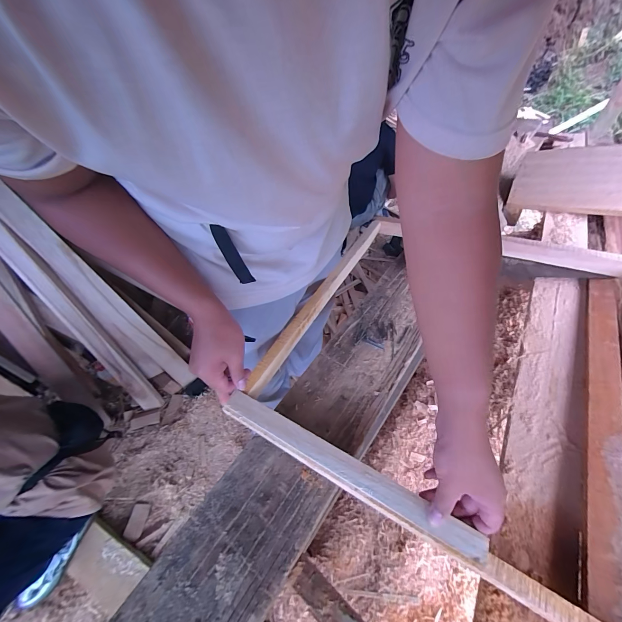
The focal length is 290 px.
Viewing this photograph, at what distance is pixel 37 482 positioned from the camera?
0.71 metres

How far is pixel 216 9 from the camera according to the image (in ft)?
0.55

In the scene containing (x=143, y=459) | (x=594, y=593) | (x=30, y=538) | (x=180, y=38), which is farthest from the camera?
(x=143, y=459)

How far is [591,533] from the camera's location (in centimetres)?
35.2

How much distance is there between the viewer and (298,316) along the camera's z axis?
59.5cm

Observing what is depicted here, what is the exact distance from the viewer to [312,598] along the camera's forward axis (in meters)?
0.37

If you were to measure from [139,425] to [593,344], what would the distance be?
1.37 meters

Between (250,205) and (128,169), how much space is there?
108 millimetres

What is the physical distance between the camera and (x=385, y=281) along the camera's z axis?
0.69 metres

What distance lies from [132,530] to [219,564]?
0.78 m

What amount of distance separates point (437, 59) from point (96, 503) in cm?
115.7

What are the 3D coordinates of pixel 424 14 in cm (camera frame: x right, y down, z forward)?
(8.1, -21.1, 20.7)

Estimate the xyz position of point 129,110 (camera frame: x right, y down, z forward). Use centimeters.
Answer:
(-12.2, -13.5, 19.5)

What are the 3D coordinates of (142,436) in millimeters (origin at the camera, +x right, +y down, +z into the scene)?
(-650, 485, 1118)

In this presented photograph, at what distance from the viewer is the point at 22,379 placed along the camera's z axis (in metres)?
1.17

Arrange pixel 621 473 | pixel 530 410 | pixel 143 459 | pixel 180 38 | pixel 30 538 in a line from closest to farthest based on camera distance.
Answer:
pixel 180 38, pixel 621 473, pixel 530 410, pixel 30 538, pixel 143 459

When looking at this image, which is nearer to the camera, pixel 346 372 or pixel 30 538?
pixel 346 372

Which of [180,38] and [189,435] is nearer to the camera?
[180,38]

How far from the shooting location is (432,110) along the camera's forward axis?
0.812ft

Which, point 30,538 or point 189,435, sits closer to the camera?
point 30,538

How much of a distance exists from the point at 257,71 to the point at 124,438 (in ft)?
4.27

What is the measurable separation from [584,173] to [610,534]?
2.830 ft

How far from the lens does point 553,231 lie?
2.433ft
